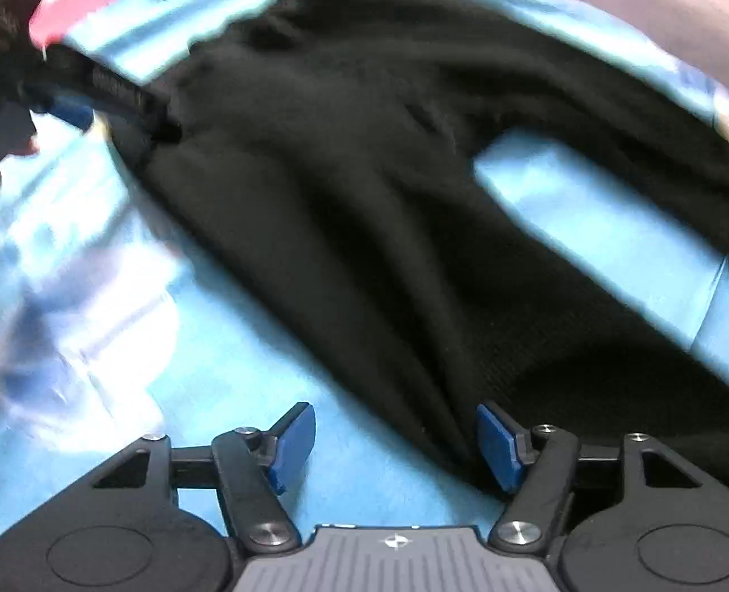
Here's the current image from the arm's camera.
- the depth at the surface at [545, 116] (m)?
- 0.239 metres
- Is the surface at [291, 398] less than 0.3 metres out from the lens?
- yes
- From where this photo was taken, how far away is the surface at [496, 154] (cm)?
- 23.6 centimetres
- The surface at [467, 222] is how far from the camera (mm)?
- 172 millimetres
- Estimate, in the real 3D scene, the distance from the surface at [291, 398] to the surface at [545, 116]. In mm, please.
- 228 millimetres
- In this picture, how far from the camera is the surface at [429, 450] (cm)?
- 14.9 centimetres
